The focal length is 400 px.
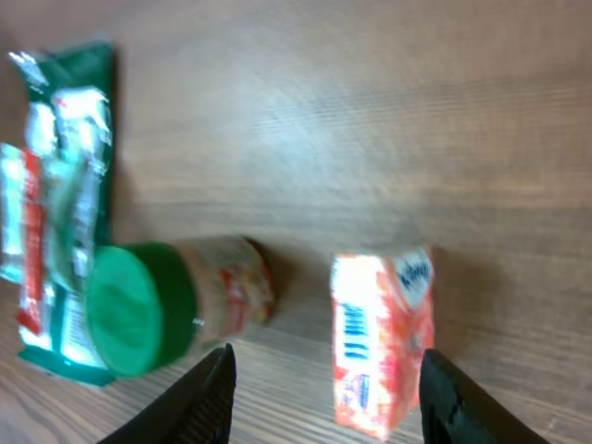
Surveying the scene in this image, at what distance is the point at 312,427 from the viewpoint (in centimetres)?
24.0

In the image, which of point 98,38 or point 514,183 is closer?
point 514,183

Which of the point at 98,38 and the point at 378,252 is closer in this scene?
the point at 378,252

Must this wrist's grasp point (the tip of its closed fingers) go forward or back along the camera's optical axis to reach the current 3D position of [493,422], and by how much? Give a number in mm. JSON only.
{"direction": "back", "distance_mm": 36}

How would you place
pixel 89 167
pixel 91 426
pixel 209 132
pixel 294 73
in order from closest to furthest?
pixel 294 73
pixel 209 132
pixel 89 167
pixel 91 426

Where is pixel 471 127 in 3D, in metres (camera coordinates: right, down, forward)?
(0.082, -0.044, 0.180)

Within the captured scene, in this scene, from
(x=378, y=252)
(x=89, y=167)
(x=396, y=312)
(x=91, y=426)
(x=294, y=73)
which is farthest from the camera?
(x=91, y=426)

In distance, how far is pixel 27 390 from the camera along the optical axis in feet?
1.54

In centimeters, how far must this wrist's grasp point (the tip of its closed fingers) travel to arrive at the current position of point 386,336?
6.7

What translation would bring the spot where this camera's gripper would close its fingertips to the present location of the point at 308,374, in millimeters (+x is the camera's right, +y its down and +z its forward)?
(1, 57, 146)

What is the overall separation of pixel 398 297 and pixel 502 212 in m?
0.07

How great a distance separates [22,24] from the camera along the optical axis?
1.446 feet

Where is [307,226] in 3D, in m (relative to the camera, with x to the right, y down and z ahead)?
(0.007, 0.003, 0.237)

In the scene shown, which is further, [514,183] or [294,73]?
[294,73]

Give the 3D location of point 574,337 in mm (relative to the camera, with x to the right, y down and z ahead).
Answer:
(117, 49, 159)

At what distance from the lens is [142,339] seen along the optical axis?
0.19 metres

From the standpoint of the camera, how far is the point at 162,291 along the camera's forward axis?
7.44 inches

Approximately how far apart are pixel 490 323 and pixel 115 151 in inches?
12.41

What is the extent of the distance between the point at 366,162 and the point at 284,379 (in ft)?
0.47

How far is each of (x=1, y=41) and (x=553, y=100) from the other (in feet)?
1.84

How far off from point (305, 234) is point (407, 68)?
107 mm

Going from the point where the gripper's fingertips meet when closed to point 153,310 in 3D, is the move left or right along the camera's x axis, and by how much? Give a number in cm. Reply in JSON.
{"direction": "left", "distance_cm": 7.1}

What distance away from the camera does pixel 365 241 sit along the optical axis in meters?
0.21

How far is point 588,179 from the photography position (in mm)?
153

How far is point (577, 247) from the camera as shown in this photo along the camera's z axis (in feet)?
0.51

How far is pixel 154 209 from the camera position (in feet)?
1.05

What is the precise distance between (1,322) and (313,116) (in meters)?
0.49
